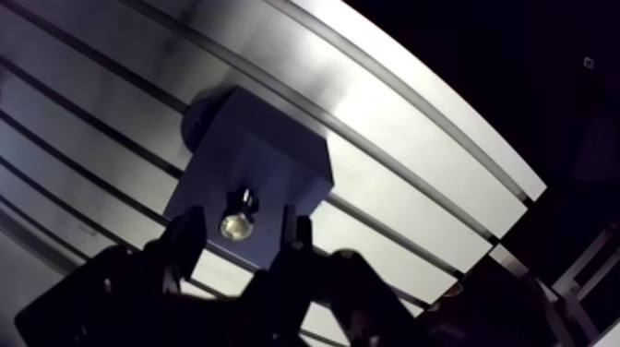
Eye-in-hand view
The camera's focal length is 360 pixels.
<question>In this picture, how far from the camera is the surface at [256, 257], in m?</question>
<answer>0.217</answer>
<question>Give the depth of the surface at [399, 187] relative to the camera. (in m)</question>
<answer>0.275</answer>
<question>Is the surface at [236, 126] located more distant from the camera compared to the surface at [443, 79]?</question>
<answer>no</answer>
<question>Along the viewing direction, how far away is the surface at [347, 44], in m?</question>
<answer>0.230</answer>
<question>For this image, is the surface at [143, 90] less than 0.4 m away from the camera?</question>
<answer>yes</answer>
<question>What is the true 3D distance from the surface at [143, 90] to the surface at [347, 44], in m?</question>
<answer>0.151</answer>
